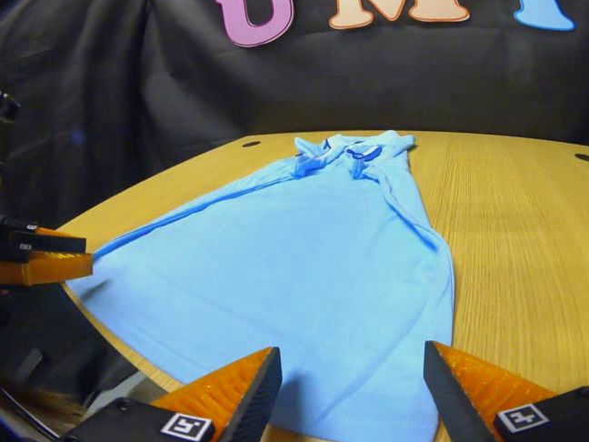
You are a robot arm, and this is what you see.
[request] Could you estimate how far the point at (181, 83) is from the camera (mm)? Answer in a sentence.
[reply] The z-distance from the camera to the point at (181, 83) is 897 mm.
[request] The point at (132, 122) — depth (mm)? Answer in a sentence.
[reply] The range from the camera to the point at (132, 122) is 970 mm.
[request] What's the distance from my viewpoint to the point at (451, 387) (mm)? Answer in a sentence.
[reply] The depth of the point at (451, 387) is 86 mm.
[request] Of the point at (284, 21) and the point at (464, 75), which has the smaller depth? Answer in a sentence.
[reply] When the point at (284, 21) and the point at (464, 75) are compared by distance to the camera, the closer is the point at (464, 75).
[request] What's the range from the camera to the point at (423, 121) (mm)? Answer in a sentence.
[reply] The distance from the camera to the point at (423, 121) is 658 mm.
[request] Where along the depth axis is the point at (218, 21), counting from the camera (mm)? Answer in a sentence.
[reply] The camera is separated from the point at (218, 21) by 699 mm.
